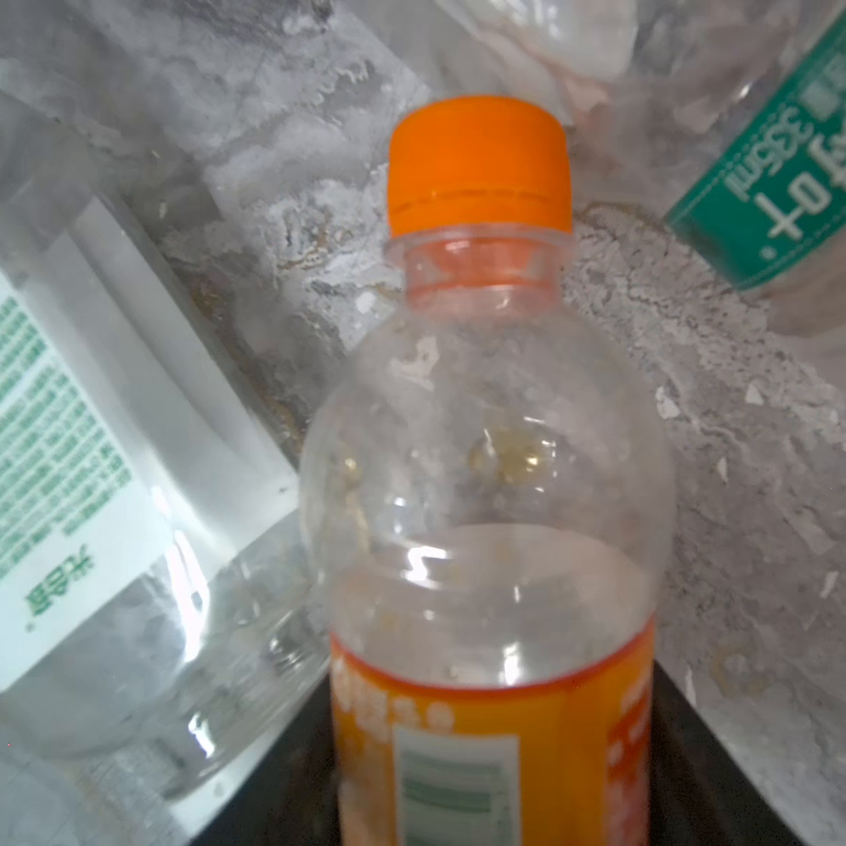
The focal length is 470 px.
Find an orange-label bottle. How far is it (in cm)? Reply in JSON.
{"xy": [463, 765], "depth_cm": 5.9}
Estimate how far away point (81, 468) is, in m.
0.085
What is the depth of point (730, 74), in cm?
10.3
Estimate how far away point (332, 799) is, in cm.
7.5
